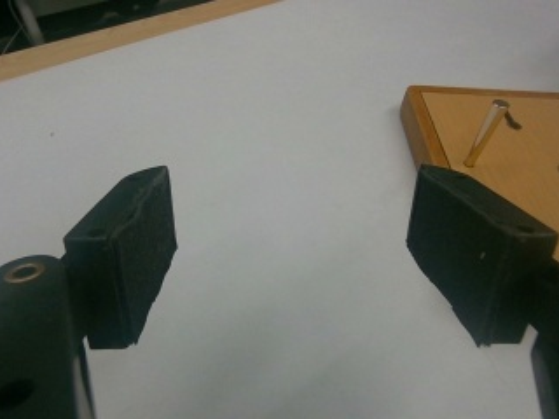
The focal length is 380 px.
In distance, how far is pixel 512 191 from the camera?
215 mm

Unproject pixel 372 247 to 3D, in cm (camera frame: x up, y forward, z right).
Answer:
(-2.0, 20.8, 5.1)

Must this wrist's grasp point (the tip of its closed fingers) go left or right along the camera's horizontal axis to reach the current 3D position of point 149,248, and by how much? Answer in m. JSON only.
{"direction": "left", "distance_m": 0.031}

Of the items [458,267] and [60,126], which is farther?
[60,126]

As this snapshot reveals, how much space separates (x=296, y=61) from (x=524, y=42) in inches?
10.06

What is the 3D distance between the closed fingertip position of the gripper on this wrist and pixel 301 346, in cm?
8.9

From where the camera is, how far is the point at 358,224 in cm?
21.9

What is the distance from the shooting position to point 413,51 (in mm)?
377

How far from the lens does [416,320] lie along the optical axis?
0.589 ft

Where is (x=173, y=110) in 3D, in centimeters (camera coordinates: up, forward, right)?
(7.5, 28.7, -8.1)

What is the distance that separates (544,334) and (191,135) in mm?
239

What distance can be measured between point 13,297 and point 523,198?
23.4cm

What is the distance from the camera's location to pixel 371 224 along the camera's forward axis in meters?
0.219

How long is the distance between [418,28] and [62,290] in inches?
18.02

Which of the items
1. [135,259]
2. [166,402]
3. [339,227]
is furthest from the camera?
[339,227]

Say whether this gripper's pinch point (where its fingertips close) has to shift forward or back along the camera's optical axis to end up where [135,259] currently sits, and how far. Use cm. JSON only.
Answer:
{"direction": "back", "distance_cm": 3.1}

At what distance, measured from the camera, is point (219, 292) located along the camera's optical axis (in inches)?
7.21

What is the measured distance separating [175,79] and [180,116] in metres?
0.057

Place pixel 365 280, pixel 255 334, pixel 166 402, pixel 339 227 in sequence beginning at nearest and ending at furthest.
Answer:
pixel 166 402, pixel 255 334, pixel 365 280, pixel 339 227

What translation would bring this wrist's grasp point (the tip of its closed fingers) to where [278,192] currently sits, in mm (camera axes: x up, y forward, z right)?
(6, 124, -2)

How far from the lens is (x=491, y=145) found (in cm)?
24.2

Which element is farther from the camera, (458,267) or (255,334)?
(255,334)

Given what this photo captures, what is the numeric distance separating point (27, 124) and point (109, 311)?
259 mm

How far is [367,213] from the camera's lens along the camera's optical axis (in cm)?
22.5

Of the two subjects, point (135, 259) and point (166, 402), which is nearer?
point (135, 259)

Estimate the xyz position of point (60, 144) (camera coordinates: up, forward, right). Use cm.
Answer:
(4.5, 25.4, -15.0)

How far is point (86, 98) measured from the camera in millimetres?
294
